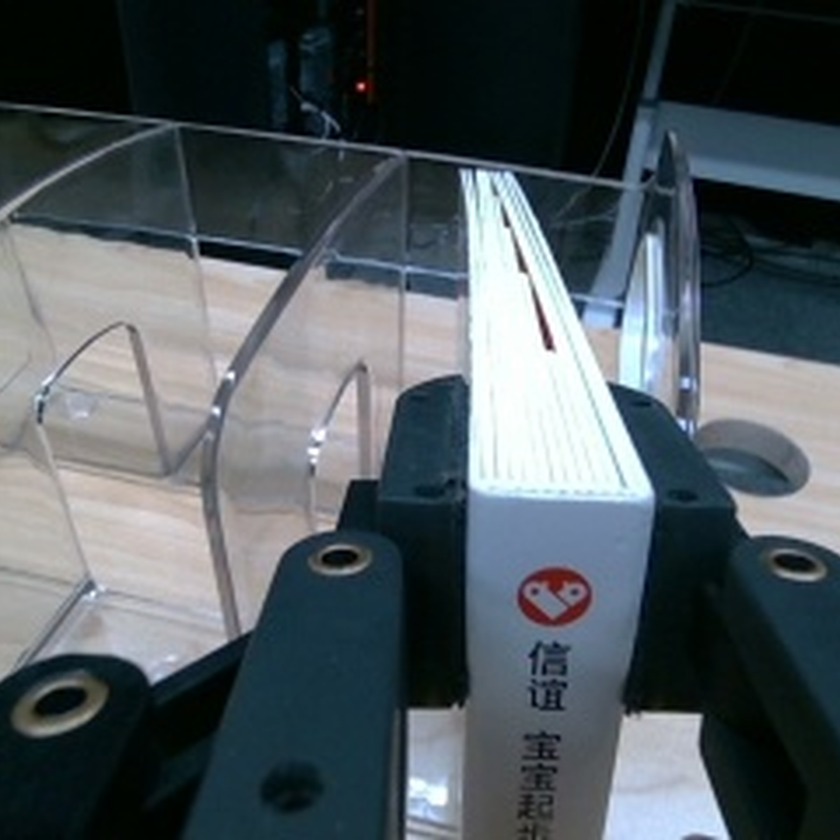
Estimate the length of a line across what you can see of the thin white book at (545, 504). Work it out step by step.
Real size ≈ 1.8 cm
Edges: (467, 504), (652, 504)
Apparent size = 652 - 467 = 185 px
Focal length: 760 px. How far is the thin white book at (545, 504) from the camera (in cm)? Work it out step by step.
Distance = focal length · real size / apparent size = 760 · 1.8 / 185 = 7.4 cm
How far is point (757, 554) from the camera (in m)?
0.073
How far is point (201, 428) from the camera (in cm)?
29.6
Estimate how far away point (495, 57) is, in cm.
149.2
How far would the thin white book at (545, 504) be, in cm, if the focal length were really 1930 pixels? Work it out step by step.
Distance = focal length · real size / apparent size = 1930 · 1.8 / 185 = 18.8 cm
